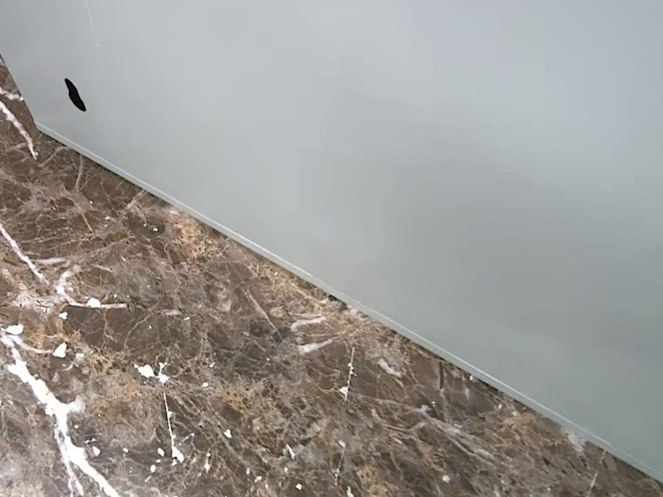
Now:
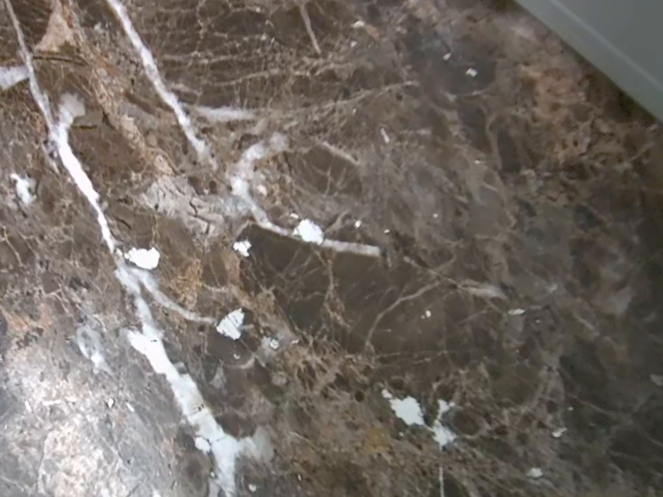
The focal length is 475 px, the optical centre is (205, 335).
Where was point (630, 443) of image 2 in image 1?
[241, 362]
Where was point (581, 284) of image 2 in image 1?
[211, 302]
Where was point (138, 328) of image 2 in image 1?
[13, 362]
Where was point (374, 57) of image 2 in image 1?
[115, 229]
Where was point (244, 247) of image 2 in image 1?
[64, 315]
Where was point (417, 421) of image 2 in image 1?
[151, 374]
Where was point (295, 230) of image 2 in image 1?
[87, 303]
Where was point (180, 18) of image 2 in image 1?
[28, 225]
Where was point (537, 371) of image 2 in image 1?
[199, 341]
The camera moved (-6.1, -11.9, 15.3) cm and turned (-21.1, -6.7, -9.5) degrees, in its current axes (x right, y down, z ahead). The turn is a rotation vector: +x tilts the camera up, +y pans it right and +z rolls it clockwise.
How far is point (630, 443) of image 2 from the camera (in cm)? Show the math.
Same point in image 1: (241, 362)
Lens distortion: small
Without the rotation = (241, 362) rotated by (21.1, 6.7, 9.5) degrees = (311, 193)
Disparity in x = 311 − 630 = -319 px
Pixels from centre = 311 − 205 = 106 px
Depth = (focal length × move right − pixels from centre × move ahead) / disparity = (475 × (-6.1) − 106 × 15.3) / (-319) = (-2897.5 − 1621.8) / (-319) = -4519.3 / (-319) = 14.2 cm
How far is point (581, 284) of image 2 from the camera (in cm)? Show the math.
Same point in image 1: (211, 302)
Lens distortion: small
Without the rotation = (211, 302) rotated by (21.1, 6.7, 9.5) degrees = (292, 119)
Disparity in x = 292 − 581 = -289 px
Pixels from centre = 292 − 205 = 87 px
Depth = (focal length × move right − pixels from centre × move ahead) / disparity = (475 × (-6.1) − 87 × 15.3) / (-289) = (-2897.5 − 1331.1) / (-289) = -4228.6 / (-289) = 14.6 cm
